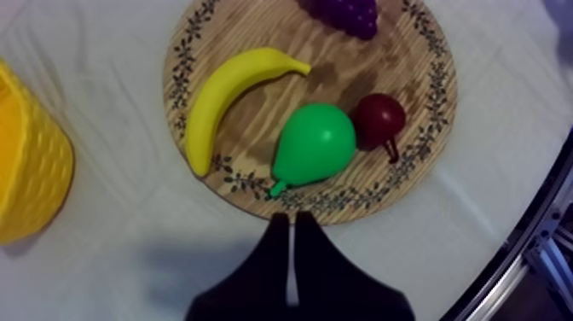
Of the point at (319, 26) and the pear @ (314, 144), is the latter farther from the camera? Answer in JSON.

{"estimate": false}

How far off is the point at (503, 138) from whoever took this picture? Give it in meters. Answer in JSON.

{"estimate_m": 0.334}

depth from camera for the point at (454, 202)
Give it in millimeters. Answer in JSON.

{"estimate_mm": 327}

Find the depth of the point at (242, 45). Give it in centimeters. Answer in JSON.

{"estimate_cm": 36.2}

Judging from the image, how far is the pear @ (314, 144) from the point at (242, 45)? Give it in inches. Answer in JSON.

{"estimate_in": 6.2}

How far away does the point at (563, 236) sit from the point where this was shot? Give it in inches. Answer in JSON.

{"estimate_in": 11.9}

